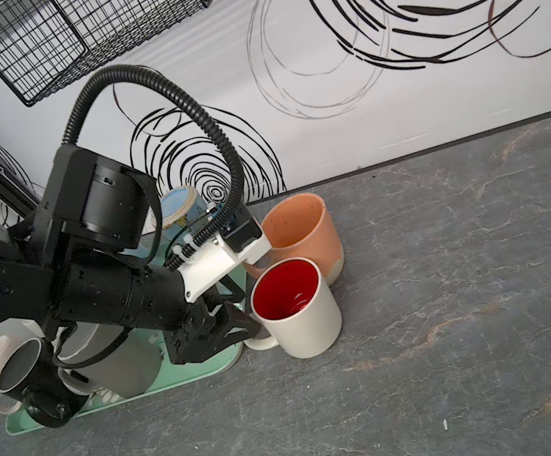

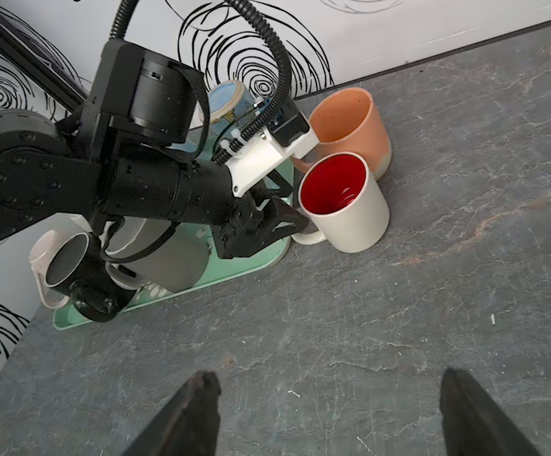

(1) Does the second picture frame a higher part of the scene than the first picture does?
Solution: no
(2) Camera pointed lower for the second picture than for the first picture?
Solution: yes
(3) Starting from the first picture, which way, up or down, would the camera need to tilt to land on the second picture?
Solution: down
